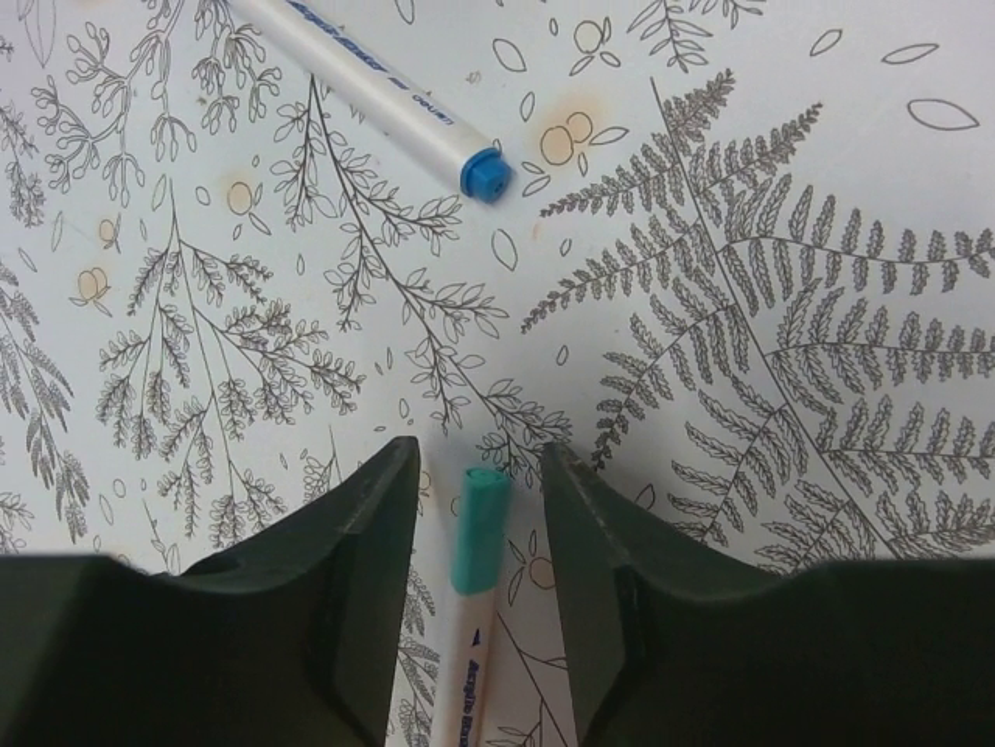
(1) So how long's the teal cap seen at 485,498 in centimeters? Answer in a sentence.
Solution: My estimate is 3.2 cm.
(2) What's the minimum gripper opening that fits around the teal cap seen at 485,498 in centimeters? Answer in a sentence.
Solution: That'd be about 1.2 cm.
